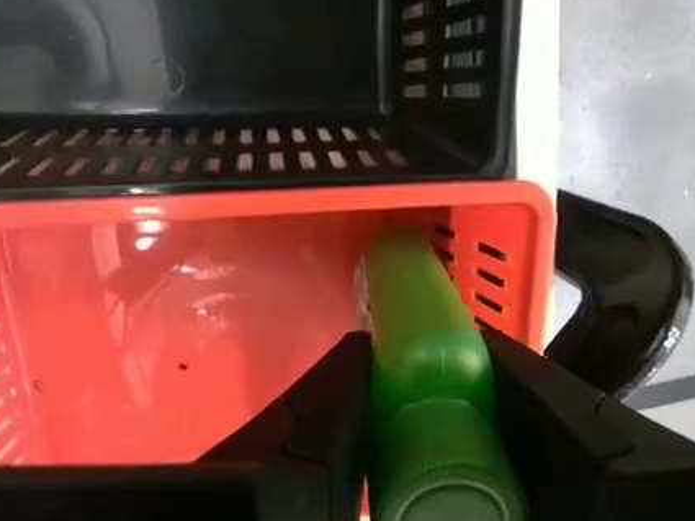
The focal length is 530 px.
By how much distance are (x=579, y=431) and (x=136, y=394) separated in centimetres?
14.5

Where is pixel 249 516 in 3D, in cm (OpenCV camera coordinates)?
(-0.7, 1.7, 3.6)

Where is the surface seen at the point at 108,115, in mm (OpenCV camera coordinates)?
(-64, -39, 145)

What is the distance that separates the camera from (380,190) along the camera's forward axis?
10.7 cm

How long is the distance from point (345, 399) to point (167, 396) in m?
0.115

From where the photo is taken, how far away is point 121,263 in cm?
15.7

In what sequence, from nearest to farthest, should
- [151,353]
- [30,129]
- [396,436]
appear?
[396,436], [30,129], [151,353]

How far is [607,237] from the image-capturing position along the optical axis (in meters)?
0.176

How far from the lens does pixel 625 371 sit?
0.478 ft

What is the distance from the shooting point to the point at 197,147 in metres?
0.127

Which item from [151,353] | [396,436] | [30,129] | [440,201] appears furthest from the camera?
[151,353]

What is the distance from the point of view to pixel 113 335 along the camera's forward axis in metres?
0.163

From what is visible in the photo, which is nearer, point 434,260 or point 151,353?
point 434,260

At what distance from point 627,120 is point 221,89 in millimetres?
1152

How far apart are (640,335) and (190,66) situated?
148 mm

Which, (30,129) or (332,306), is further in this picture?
(332,306)

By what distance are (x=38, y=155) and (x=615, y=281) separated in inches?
6.39

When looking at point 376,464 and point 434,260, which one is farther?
point 434,260

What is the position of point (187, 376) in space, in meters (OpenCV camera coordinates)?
(-0.051, 0.037, 0.171)

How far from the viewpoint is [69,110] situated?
0.143 meters

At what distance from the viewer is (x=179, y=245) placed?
15.8 centimetres

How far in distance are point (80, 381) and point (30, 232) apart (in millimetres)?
48

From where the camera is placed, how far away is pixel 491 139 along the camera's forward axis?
0.372 ft
